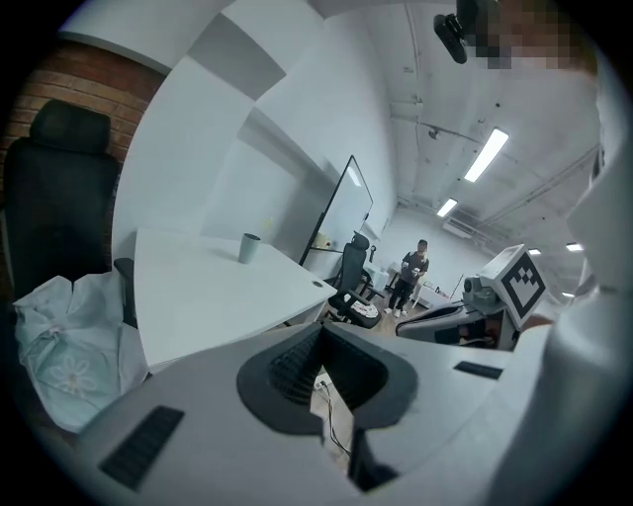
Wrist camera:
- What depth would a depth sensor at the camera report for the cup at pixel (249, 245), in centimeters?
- Roughly 58.8 cm
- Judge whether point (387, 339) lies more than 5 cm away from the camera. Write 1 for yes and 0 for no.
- 1
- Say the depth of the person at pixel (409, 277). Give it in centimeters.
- Roughly 292.6 cm
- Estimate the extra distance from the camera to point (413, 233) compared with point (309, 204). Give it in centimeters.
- Roughly 316.6 cm
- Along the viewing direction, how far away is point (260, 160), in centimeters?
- Roughly 88.3 cm
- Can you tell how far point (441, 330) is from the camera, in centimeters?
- Roughly 12.6 cm
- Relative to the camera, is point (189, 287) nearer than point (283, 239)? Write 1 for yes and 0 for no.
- 1
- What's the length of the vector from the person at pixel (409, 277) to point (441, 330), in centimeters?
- Roughly 338.8 cm
